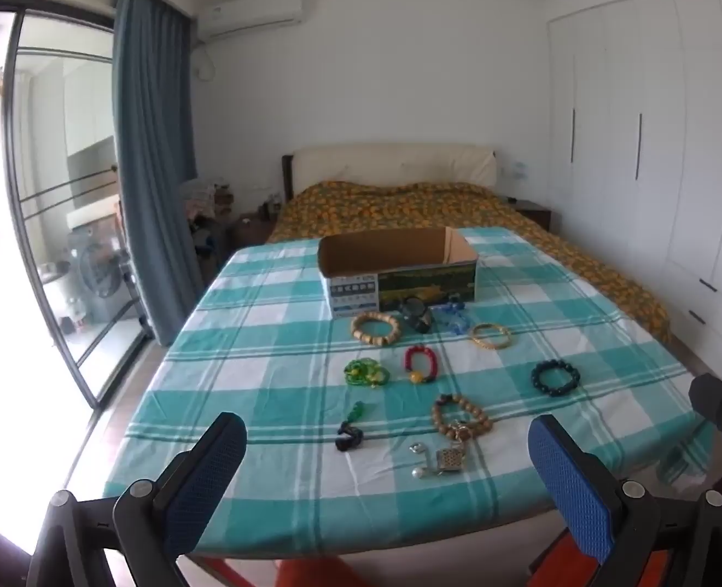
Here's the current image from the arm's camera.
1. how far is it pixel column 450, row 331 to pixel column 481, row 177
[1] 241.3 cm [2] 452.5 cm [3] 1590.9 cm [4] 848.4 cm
1
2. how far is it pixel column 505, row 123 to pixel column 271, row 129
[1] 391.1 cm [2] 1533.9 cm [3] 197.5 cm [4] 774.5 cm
3
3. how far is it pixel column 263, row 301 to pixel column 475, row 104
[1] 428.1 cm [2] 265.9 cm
2
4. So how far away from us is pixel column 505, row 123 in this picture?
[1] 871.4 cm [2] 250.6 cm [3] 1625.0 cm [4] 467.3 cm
2
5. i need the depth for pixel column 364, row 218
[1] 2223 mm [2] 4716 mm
1
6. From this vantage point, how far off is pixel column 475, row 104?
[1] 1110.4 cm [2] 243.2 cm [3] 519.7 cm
2
